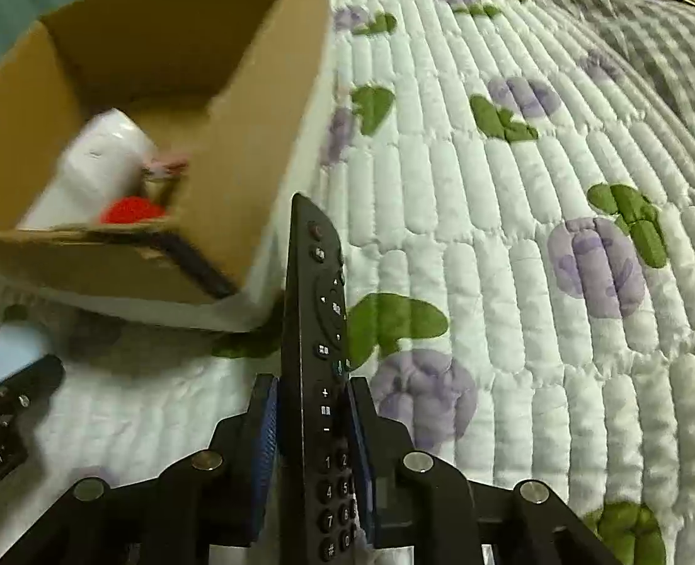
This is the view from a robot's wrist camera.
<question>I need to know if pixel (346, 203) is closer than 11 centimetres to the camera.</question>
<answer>no</answer>
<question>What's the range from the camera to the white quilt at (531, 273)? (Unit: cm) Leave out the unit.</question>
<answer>15.1</answer>
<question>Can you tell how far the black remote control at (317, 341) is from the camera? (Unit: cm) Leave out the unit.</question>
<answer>11.9</answer>
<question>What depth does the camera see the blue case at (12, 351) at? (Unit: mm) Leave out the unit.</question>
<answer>149</answer>
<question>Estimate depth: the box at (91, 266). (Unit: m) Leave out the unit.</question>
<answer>0.107</answer>
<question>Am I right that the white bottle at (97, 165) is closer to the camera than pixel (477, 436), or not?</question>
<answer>no</answer>
